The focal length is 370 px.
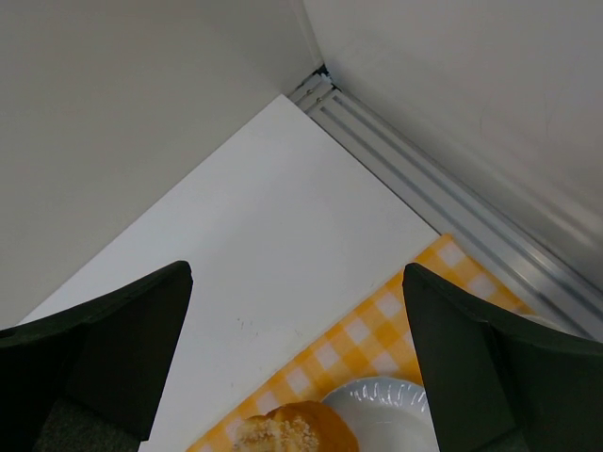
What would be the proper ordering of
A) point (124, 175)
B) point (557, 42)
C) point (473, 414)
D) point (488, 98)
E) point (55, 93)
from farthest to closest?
point (124, 175) → point (55, 93) → point (488, 98) → point (557, 42) → point (473, 414)

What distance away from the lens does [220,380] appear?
0.515 metres

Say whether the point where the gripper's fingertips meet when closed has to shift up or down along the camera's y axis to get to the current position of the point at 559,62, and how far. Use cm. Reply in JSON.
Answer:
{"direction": "up", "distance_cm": 14.1}

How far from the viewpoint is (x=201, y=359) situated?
53.6 cm

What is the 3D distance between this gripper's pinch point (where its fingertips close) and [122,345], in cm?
6.9

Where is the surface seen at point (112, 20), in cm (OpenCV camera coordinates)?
(-23.4, -24.1, 43.4)

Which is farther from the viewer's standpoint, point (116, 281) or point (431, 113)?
point (116, 281)

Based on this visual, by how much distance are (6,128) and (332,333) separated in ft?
1.556

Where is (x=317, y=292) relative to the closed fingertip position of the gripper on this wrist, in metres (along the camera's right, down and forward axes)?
(0.017, 0.078, 0.371)

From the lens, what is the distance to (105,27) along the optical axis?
1.423ft

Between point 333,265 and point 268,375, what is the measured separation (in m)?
0.173

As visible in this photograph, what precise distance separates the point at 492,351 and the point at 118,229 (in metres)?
0.701

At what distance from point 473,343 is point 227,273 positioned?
20.60 inches

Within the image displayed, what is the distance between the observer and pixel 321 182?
58.5cm

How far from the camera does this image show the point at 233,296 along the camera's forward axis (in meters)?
0.558

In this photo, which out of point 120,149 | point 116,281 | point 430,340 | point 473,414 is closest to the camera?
point 473,414

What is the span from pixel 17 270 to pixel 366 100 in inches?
25.07

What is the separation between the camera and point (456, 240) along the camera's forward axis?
18.90 inches

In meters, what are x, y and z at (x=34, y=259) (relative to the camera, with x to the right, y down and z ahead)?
(-0.449, 0.059, 0.595)

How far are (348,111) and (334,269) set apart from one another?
282mm

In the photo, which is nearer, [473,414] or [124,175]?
[473,414]

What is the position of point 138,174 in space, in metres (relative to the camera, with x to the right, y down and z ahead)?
(-0.284, -0.080, 0.608)

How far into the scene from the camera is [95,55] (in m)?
0.448

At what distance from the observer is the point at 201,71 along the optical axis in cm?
55.0

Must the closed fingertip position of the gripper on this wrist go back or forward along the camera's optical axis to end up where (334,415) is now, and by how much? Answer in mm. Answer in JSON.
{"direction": "forward", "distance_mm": 242}

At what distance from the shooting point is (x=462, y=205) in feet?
1.701

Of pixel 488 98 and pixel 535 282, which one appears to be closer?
pixel 488 98
